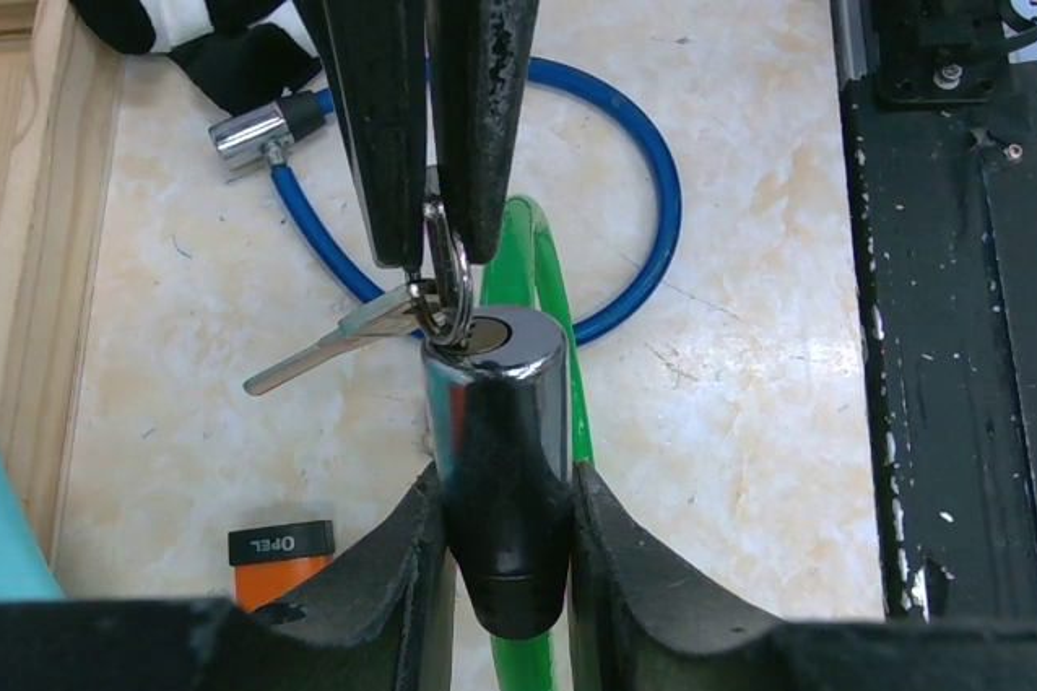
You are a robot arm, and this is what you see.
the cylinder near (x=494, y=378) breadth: 0.020 m
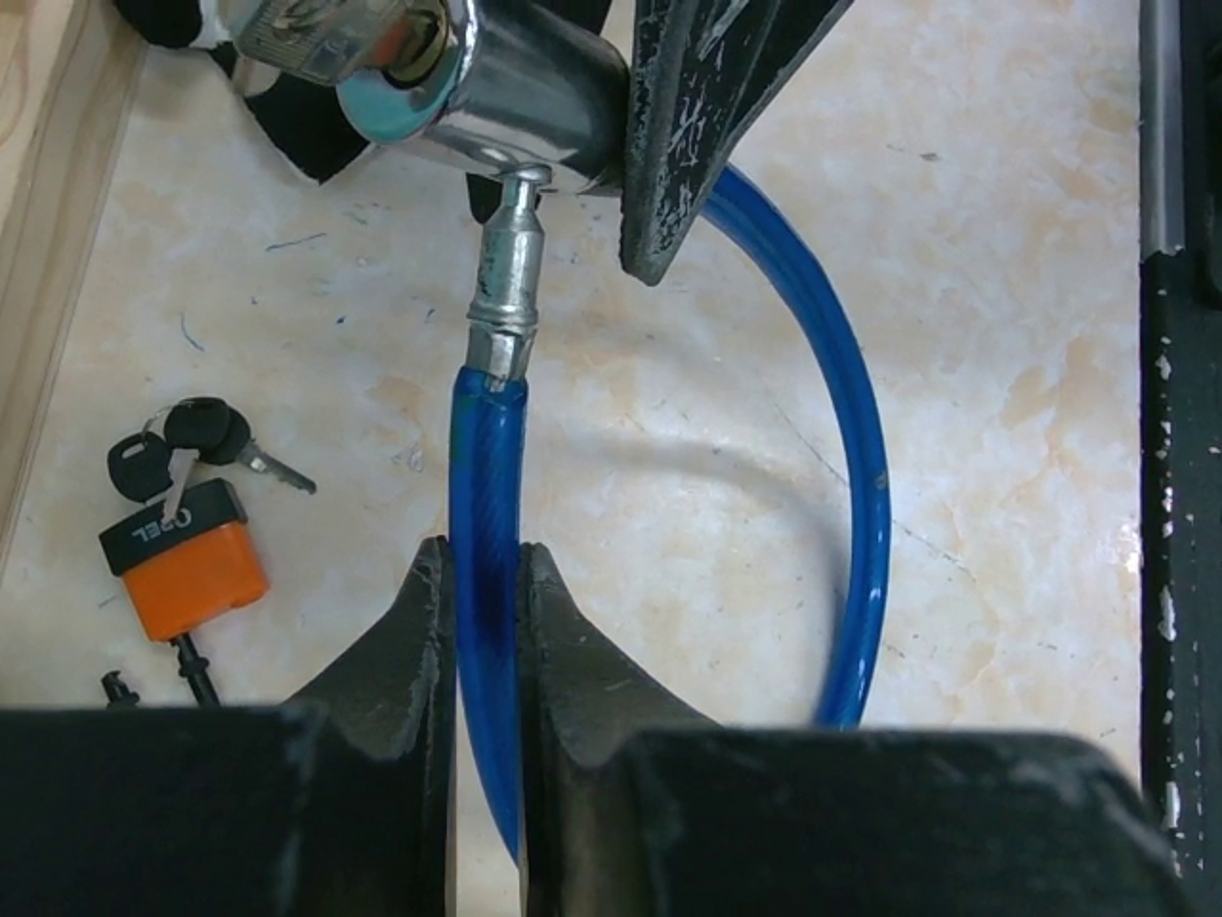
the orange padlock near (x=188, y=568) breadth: 0.042 m
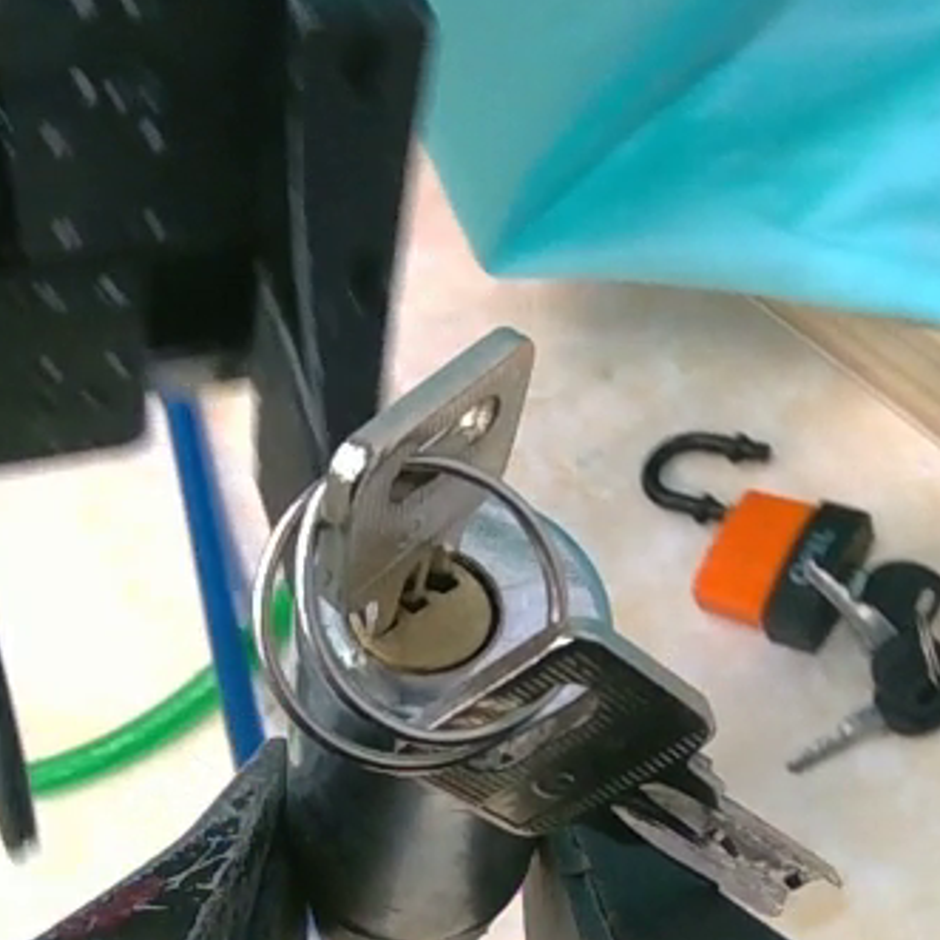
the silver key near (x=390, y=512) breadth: 0.012 m
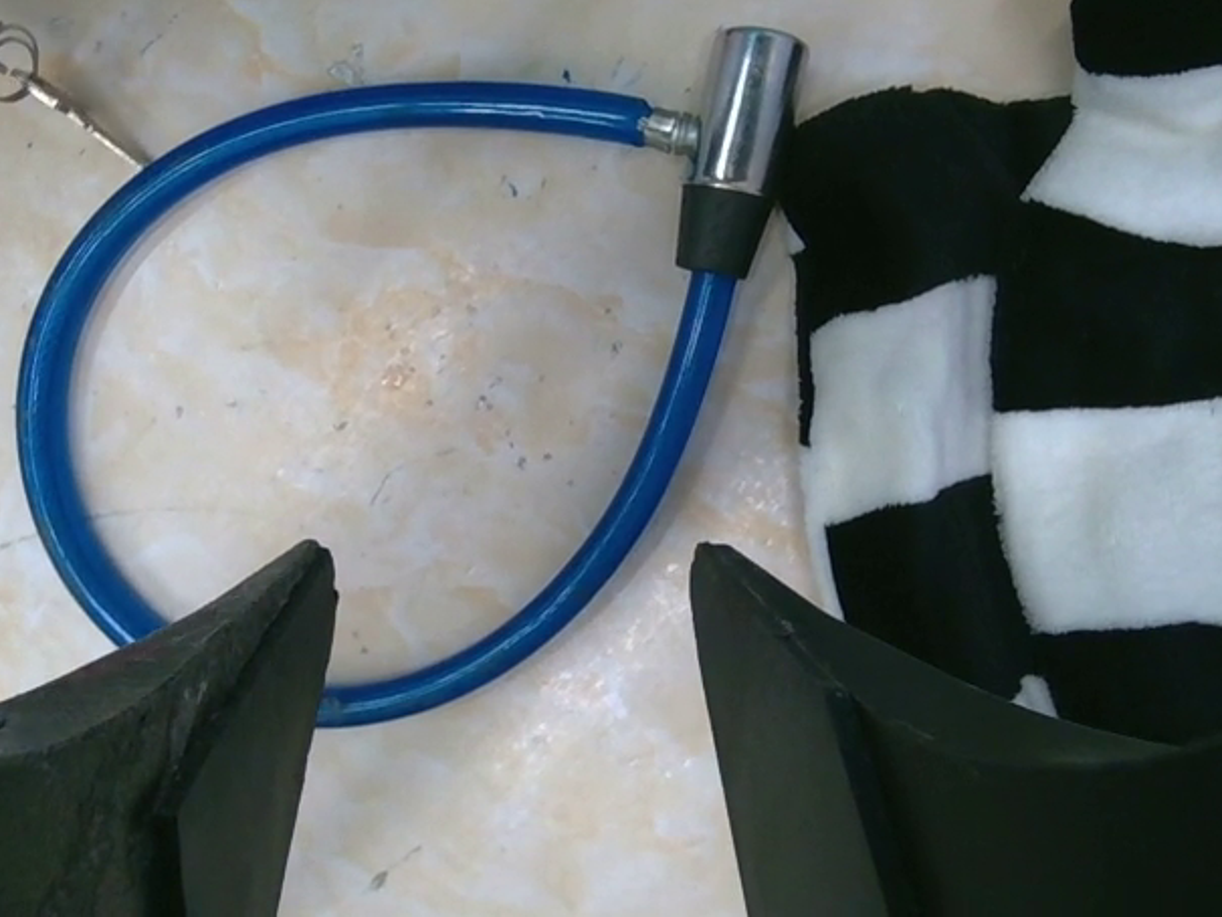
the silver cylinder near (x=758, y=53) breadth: 0.022 m
